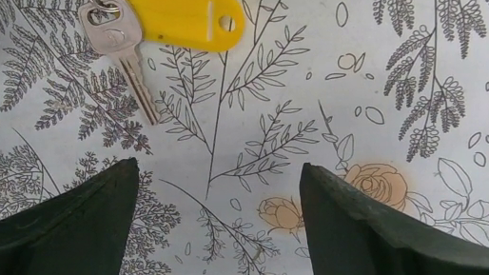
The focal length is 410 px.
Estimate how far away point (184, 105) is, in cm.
16.3
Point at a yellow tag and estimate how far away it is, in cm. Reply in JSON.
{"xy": [187, 14], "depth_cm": 14.0}
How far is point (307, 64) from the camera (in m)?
0.15
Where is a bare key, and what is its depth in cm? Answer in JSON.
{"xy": [114, 35], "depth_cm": 15.5}
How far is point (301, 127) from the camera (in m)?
0.16
